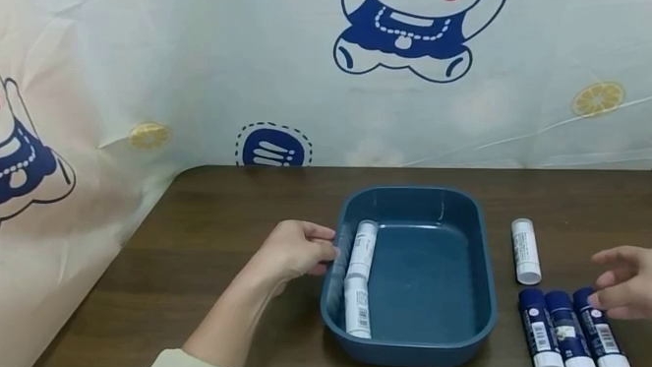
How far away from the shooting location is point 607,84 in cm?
56.3

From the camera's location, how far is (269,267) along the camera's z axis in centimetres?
39.7

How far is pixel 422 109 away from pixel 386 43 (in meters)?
0.119

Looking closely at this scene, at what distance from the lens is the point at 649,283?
34.7cm

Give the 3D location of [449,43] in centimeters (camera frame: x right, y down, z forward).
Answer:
(15.3, -19.1, 56.5)

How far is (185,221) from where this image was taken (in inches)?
26.74

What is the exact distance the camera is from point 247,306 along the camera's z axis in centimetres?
38.2

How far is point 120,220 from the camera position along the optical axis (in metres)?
0.665

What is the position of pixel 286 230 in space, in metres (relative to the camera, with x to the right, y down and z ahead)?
(-0.037, 0.050, 0.443)

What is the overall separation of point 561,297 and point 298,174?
45.0cm

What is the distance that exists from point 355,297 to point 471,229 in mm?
172

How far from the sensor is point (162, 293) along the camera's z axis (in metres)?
0.560

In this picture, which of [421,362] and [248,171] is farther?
[248,171]

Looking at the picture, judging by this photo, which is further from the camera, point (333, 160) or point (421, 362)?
point (333, 160)

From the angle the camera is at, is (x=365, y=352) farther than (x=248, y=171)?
No

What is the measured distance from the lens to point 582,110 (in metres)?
0.598

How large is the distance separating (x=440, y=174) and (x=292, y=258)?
0.413 metres

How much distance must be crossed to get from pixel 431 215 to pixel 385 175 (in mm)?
229

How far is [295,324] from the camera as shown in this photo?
1.627 ft

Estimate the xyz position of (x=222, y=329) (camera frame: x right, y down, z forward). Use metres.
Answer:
(-0.081, 0.127, 0.367)

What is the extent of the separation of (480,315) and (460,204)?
0.148m
